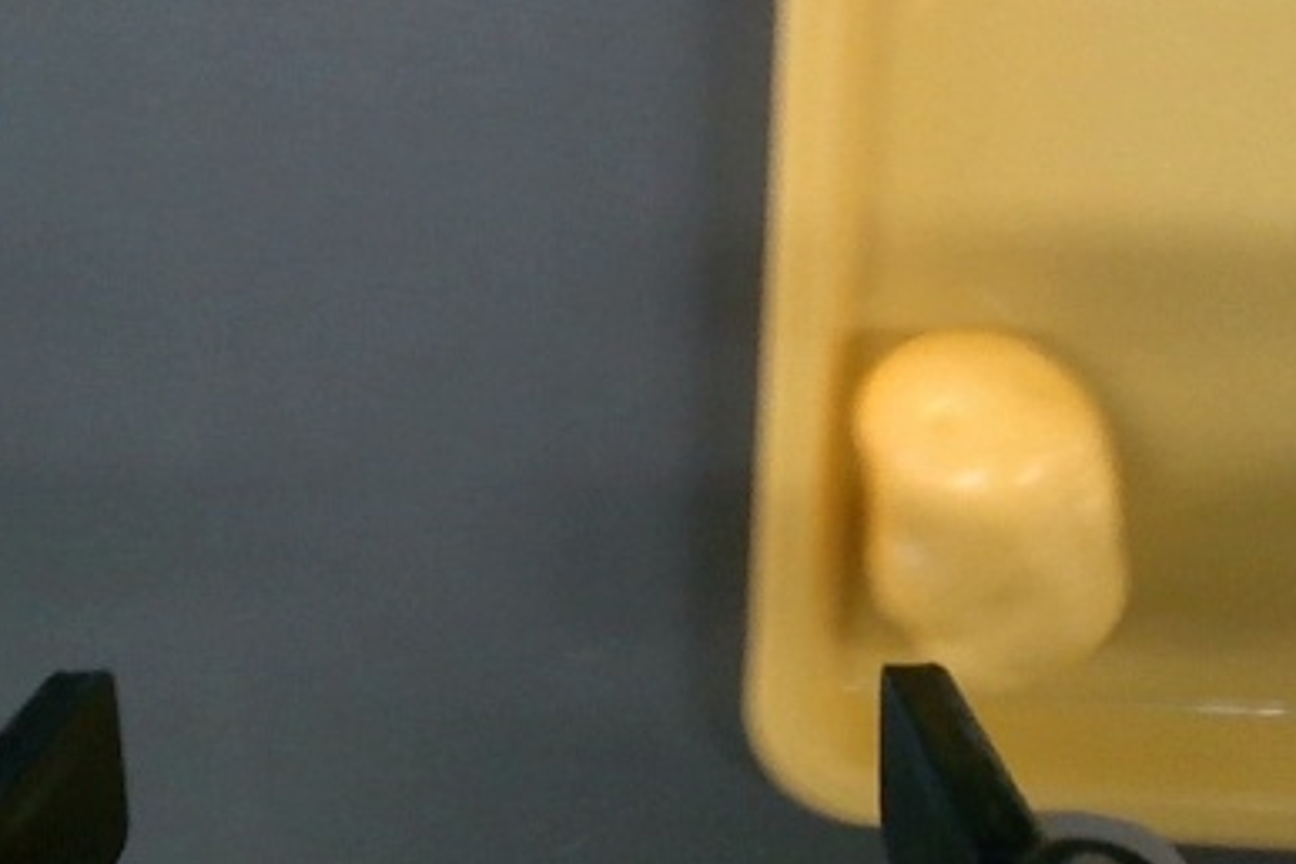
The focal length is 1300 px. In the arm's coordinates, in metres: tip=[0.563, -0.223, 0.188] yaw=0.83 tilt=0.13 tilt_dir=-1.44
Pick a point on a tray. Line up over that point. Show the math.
Tray: at (1247, 112)
Going straight down, the gripper lands at: (606, 359)
Offset right in the picture ≈ 0.164 m
Offset up in the picture ≈ 0.066 m
Picture right, in the arm's axes = (cos(yaw), sin(yaw)) = (cos(0.83), sin(0.83)) = (0.675, 0.738)
Picture up, in the arm's axes = (-sin(yaw), cos(yaw)) = (-0.738, 0.675)
Move = offset right × picture right + offset up × picture up = 0.164 × (0.675, 0.738) + 0.066 × (-0.738, 0.675) = (0.062, 0.166) m
New position = tip + move = (0.563, -0.223) + (0.062, 0.166) = (0.625, -0.057) m
Distance to move = √(0.062² + 0.166²) = 0.177 m
Lined up before the move (within 0.02 m)? 0.177 ≥ 0.02, so no
